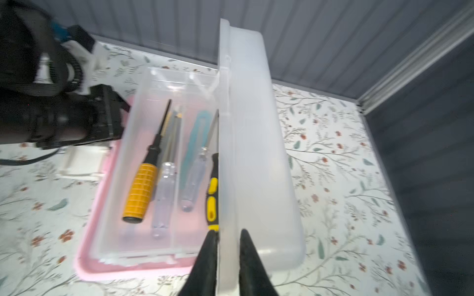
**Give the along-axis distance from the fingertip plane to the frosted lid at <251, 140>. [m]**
~0.066 metres

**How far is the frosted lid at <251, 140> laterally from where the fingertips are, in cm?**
Right by 2.1 centimetres

